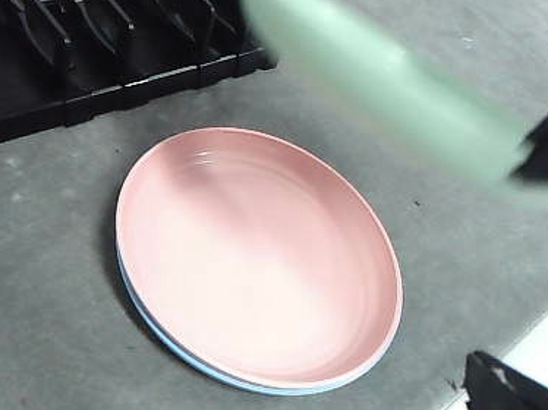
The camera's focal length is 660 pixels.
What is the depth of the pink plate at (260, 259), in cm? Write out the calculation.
Actual span ≈ 20.1 cm
Edge pixels: (149, 150), (368, 368)
Span in pixels = √((368 - 149)² + (368 - 150)²) = 309 px
Distance from the camera = focal length × actual span / span in pixels = 660 × 20.1 / 309 = 42.9 cm
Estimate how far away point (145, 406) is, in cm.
38.5
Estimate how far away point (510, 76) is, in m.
0.718
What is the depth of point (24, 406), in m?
0.365
